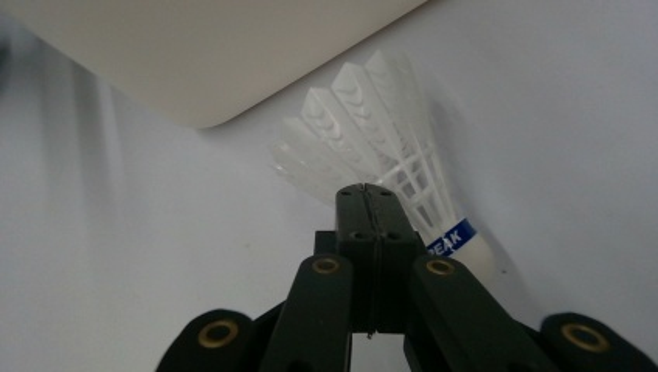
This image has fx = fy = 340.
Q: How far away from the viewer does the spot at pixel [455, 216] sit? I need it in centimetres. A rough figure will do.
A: Roughly 11 centimeters from the viewpoint.
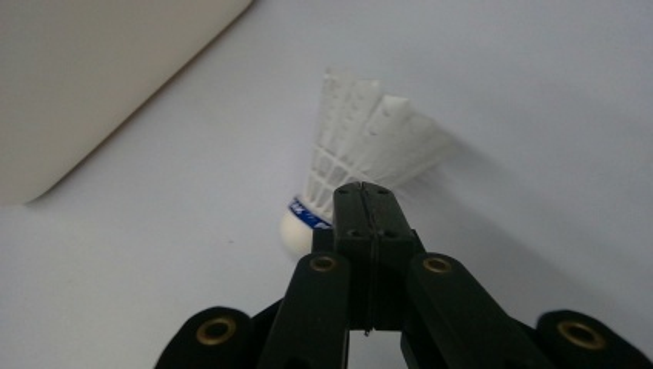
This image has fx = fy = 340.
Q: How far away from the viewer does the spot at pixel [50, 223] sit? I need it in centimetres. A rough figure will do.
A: Roughly 22 centimeters from the viewpoint.
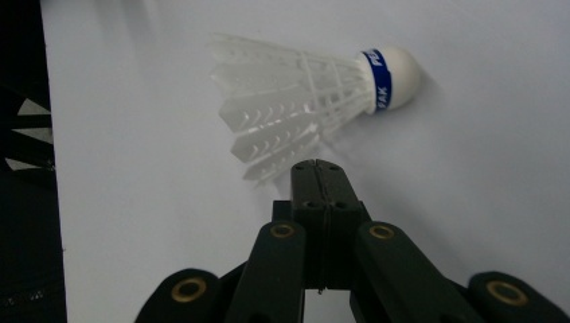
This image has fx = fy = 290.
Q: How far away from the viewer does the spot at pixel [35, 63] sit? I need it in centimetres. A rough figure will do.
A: Roughly 36 centimeters from the viewpoint.
